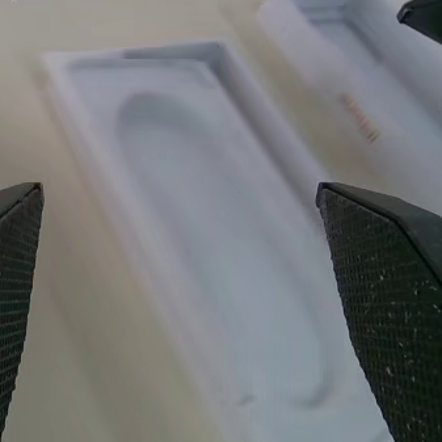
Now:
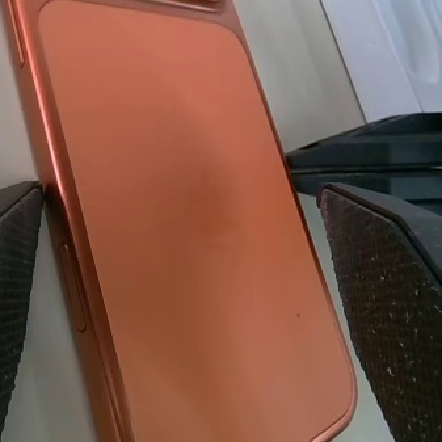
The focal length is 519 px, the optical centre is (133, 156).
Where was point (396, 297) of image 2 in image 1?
on the gripper
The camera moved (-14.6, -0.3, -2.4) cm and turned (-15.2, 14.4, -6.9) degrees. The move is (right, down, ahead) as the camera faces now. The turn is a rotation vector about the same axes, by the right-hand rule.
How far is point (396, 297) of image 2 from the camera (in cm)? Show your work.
Match in image 1: it moves with the camera, so can't triangulate
Depth by eye ≈ 7.4 cm
